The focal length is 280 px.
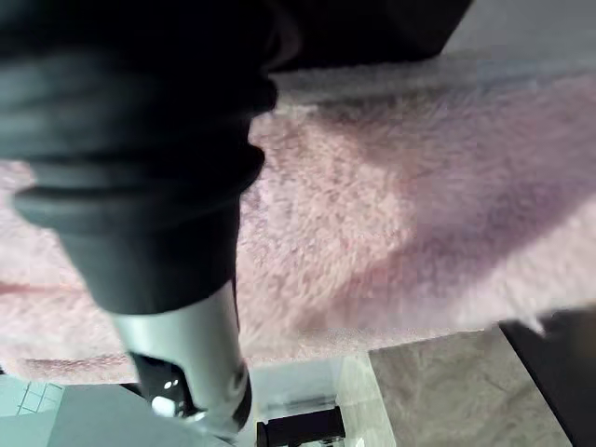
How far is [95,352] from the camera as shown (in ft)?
0.37

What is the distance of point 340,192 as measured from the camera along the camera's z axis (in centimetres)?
9.3

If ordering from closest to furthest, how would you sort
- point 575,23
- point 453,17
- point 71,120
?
1. point 71,120
2. point 453,17
3. point 575,23

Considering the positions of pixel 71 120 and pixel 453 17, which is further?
pixel 453 17

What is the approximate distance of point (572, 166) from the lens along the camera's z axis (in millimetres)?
89

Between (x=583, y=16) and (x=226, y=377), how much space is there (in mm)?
162

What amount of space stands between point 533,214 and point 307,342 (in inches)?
3.59

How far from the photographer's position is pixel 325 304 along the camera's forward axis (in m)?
0.11

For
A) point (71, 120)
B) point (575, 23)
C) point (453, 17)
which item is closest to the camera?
point (71, 120)

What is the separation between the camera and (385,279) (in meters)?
0.10

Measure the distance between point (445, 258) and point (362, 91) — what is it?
65 mm

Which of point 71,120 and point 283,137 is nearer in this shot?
point 71,120

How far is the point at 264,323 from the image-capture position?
0.11 metres

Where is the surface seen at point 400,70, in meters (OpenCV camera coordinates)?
(0.030, -0.044, 0.076)

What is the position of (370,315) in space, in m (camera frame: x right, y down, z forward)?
(0.030, 0.031, 0.106)

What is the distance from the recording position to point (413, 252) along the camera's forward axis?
0.10 meters

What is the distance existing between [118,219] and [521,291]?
0.13 m

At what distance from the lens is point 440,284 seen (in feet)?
0.34

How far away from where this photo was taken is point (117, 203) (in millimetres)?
41

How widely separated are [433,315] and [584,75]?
103mm

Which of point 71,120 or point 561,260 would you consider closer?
point 71,120

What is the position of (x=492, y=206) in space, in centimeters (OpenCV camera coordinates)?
(6.9, -0.9, 9.7)

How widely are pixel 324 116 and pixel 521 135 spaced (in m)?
0.06
